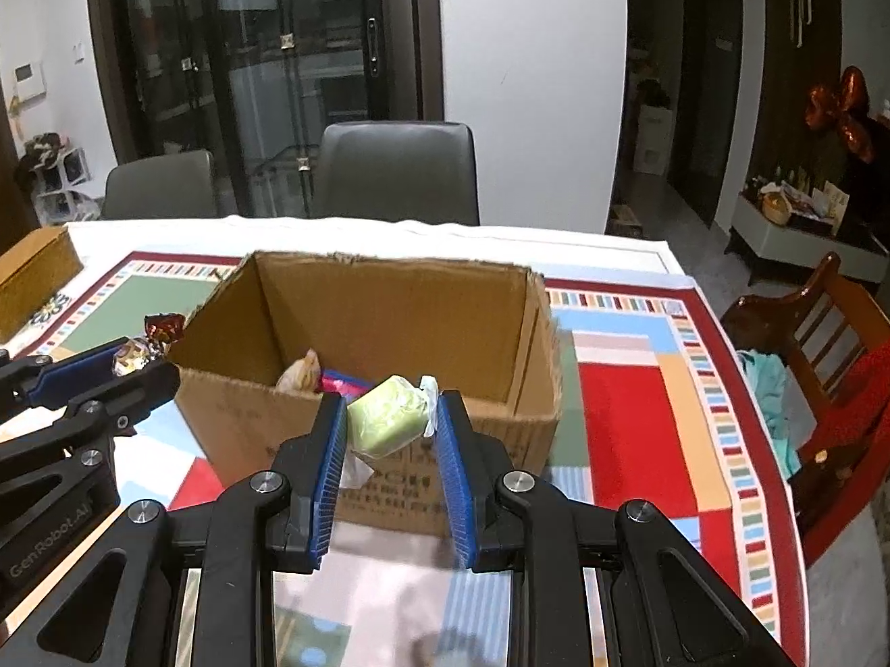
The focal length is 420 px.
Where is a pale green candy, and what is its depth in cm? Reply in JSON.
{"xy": [389, 415], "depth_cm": 11.9}
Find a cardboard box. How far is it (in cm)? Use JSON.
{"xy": [476, 327], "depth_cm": 32.9}
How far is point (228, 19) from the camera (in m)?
1.31
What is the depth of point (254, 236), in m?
0.70
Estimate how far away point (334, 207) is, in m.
0.97
